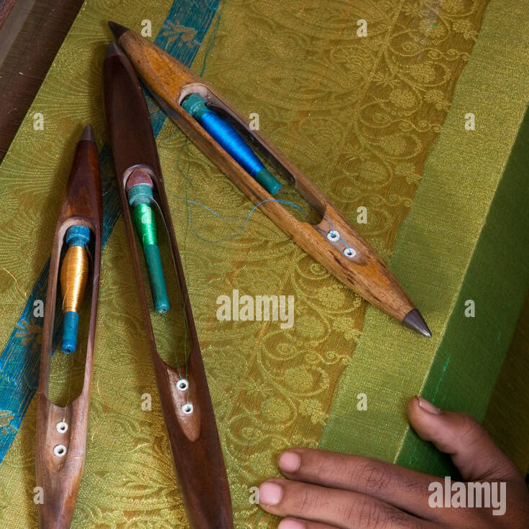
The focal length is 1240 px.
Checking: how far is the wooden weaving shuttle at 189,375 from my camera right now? 718 millimetres
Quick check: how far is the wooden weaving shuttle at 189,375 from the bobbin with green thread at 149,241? 87 millimetres
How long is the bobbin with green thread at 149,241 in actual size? 78 millimetres
